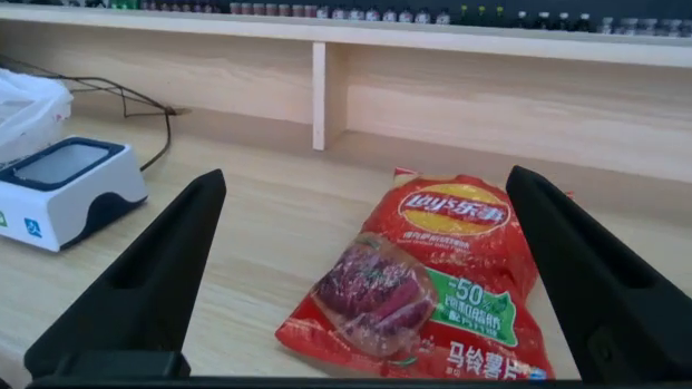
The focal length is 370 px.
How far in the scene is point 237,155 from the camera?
54.5 cm

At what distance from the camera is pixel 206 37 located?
665 millimetres

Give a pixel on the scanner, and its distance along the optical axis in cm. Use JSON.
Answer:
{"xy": [59, 190], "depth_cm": 32.7}

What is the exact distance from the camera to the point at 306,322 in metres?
0.245

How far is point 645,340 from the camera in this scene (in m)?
0.067

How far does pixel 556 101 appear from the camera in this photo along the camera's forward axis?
19.58 inches

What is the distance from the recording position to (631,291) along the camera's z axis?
0.075 meters

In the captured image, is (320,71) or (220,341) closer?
(220,341)

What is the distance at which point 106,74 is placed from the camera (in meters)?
0.800

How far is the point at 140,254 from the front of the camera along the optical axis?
0.084 metres

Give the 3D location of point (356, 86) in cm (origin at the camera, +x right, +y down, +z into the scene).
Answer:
(1.7, -17.4, 59.5)

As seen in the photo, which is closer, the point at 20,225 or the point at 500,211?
the point at 500,211

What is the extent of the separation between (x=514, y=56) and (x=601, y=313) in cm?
49.0

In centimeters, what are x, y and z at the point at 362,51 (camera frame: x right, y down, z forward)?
(2.6, -21.8, 56.1)

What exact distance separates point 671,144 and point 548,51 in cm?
22.4

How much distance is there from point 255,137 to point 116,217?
26.8 centimetres

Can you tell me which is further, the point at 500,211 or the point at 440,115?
the point at 440,115

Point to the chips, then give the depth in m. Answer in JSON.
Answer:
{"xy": [434, 278], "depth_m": 0.227}

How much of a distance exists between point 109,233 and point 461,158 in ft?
1.494
